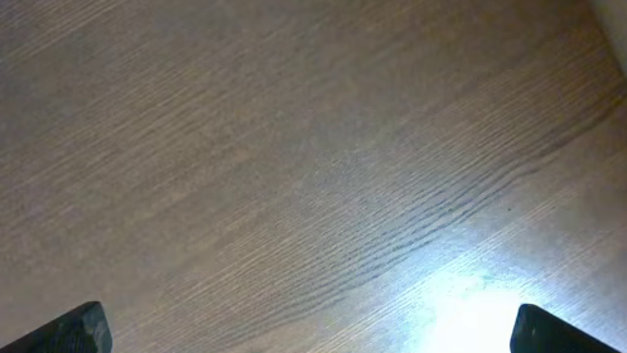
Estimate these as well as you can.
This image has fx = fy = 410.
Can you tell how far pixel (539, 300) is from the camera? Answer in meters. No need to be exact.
0.34 m.
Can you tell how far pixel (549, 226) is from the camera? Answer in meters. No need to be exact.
0.34 m.
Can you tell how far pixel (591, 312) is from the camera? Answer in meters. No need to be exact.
0.35 m.
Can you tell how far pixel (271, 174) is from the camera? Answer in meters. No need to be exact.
0.31 m.
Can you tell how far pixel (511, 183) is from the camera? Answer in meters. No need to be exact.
0.33 m.
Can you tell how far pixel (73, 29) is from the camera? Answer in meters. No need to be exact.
0.29 m.
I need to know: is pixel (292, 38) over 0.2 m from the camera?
Yes.
